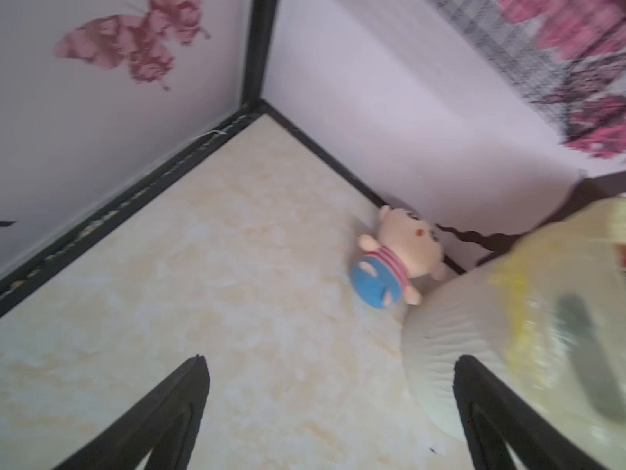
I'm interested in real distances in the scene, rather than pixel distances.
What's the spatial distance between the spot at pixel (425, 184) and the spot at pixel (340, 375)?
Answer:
34.7 cm
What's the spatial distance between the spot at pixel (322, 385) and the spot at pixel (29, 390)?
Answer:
31.1 cm
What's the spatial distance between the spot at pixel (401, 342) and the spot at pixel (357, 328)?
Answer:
8.2 cm
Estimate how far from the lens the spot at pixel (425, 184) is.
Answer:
48.8 cm
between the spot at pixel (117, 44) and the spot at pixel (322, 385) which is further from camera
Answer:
the spot at pixel (322, 385)
